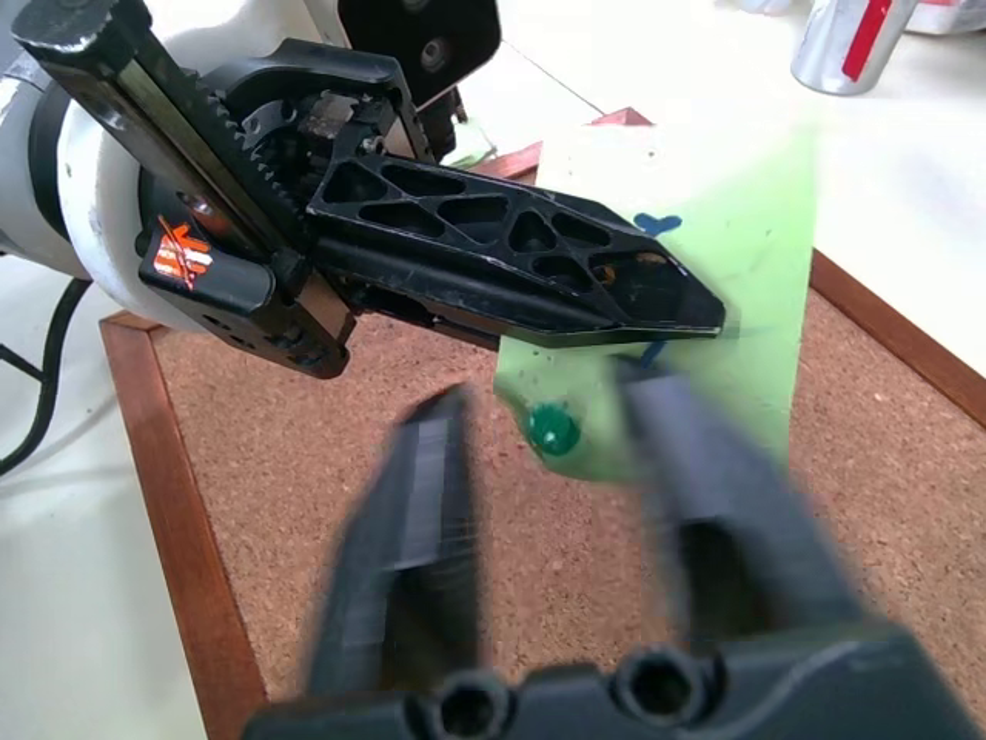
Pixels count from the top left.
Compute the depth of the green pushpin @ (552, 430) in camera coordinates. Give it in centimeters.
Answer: 12.0cm
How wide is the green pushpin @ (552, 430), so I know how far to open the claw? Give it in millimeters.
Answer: 10mm
